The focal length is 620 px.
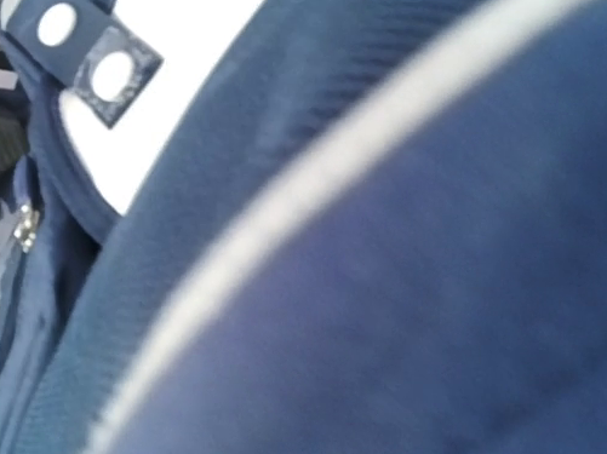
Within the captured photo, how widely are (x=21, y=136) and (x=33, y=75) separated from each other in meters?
0.047

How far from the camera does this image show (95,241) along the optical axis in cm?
16.2

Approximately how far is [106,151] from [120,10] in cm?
4.4

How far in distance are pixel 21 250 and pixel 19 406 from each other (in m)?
0.052

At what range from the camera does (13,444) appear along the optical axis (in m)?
0.168

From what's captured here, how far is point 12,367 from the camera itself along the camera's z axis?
0.178m

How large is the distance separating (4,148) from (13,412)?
0.112 m

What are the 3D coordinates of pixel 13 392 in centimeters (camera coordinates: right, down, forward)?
(-8.8, 5.0, 17.3)

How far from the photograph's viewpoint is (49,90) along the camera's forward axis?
0.590ft

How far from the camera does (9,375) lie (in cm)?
17.9

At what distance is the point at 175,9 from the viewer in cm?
15.9

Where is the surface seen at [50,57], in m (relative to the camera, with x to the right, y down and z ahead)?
(-0.078, -0.053, 0.180)

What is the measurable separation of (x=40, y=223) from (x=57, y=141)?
26 mm

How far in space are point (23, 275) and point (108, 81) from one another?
7.1cm

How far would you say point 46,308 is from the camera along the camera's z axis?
16.3 centimetres

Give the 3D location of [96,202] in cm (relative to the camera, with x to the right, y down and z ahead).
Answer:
(-5.5, -0.7, 16.0)

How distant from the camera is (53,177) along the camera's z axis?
0.167 metres

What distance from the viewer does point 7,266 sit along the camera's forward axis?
20.5cm
